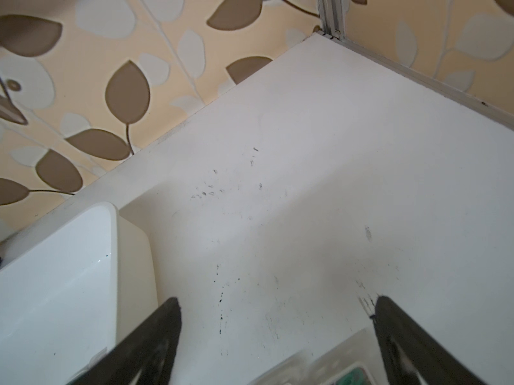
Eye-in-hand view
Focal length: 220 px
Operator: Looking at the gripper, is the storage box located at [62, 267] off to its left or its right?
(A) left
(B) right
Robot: A
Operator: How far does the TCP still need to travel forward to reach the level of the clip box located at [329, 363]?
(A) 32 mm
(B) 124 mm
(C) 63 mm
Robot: A
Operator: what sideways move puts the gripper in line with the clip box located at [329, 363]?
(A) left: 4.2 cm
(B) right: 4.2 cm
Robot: B
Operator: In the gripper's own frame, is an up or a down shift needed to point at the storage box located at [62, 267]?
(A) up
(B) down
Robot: B
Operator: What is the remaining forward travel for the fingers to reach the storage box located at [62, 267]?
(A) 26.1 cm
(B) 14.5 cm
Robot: B
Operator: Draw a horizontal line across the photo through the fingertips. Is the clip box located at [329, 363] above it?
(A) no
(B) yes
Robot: A
